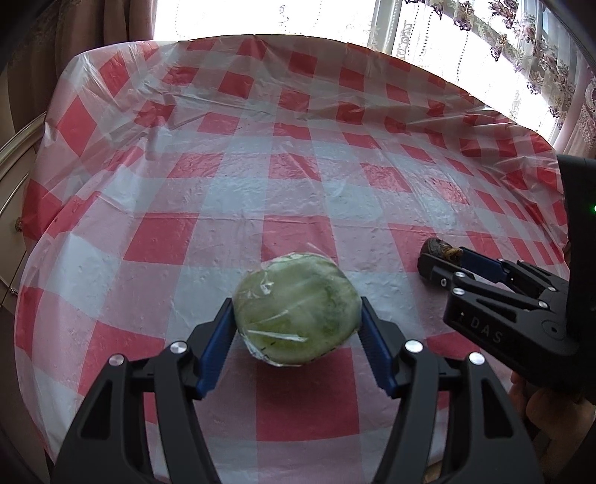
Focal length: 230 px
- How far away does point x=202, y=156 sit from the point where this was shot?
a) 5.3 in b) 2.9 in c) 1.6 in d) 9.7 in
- d) 9.7 in
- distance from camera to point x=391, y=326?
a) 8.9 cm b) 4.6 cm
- a) 8.9 cm
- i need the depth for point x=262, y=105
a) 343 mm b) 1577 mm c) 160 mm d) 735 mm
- a) 343 mm
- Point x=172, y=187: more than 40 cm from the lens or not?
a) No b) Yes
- a) No
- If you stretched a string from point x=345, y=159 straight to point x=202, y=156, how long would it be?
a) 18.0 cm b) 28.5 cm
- a) 18.0 cm
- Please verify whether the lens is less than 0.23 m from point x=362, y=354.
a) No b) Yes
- b) Yes
